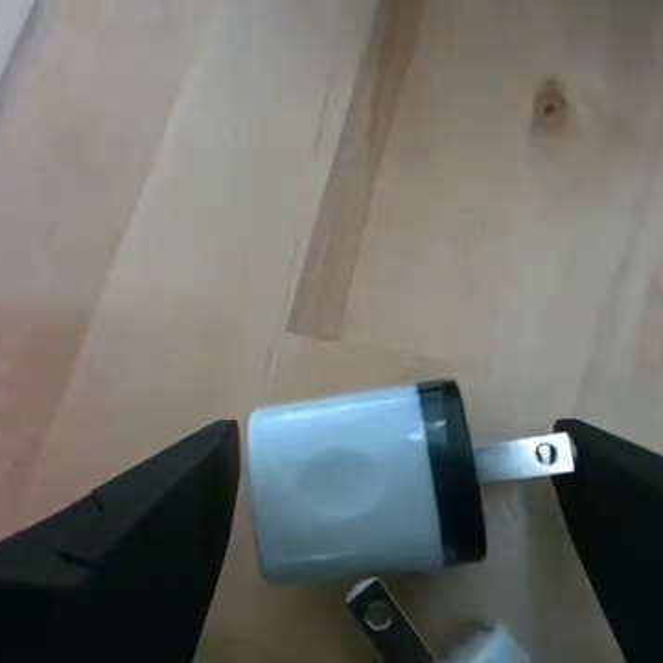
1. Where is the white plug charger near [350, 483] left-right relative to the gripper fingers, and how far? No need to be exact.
1 centimetre left
